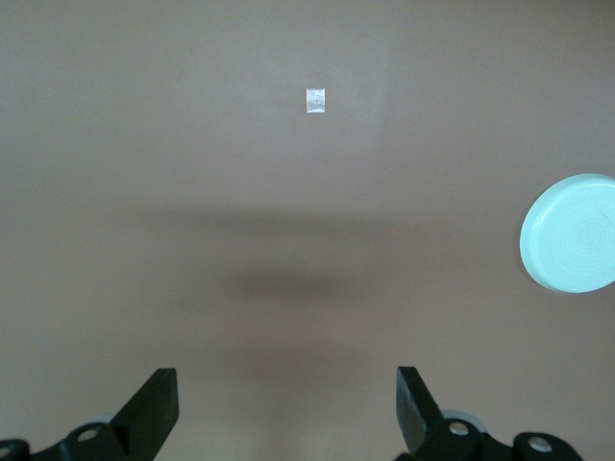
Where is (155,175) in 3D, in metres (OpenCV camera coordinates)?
(-0.209, -0.080, 0.500)

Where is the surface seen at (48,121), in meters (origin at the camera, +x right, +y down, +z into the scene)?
(-0.340, -0.147, 0.479)

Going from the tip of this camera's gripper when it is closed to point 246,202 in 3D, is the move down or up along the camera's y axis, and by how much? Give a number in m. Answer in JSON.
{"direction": "up", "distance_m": 0.107}

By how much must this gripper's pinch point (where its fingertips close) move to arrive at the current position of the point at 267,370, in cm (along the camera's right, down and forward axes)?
(-5.6, 14.8, 41.1)

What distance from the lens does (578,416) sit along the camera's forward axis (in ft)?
2.023

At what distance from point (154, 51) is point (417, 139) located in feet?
1.170

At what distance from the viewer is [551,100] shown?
0.493m

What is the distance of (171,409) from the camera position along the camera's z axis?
0.145 m

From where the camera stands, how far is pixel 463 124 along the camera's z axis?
49.7 centimetres

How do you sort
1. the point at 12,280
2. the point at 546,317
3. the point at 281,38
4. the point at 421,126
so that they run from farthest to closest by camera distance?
1. the point at 546,317
2. the point at 12,280
3. the point at 421,126
4. the point at 281,38

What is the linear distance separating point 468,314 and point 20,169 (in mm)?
666

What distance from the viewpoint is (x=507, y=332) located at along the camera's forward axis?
0.575 meters

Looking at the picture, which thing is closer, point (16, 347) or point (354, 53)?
point (354, 53)

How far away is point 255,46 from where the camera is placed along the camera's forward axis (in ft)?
1.526

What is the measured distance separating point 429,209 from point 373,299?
153mm

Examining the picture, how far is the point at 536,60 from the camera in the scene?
0.480 metres

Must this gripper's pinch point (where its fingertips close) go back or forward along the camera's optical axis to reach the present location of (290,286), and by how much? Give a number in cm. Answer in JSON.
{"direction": "forward", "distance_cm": 38.1}

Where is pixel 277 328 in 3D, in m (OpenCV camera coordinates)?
(-0.050, 0.142, 0.560)

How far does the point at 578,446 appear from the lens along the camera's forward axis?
24.83 inches

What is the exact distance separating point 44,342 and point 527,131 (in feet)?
2.489

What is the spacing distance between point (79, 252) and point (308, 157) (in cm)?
35.0

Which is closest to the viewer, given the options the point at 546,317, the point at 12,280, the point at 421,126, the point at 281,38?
the point at 281,38

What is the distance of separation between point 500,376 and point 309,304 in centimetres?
33.2

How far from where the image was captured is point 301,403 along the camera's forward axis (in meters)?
0.592

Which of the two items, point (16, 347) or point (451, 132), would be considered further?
point (16, 347)

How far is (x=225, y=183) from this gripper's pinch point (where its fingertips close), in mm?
381

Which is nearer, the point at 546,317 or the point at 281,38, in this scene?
the point at 281,38
